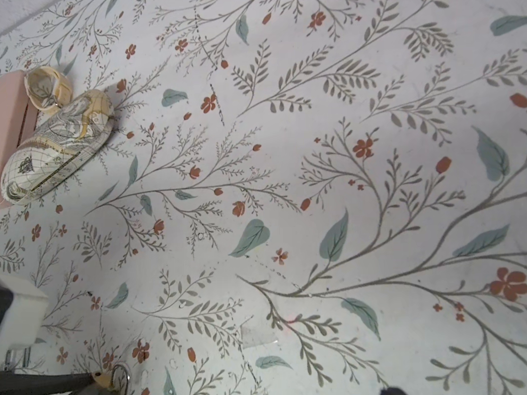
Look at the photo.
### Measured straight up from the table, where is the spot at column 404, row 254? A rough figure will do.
0 mm.

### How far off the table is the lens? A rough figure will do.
216 mm.

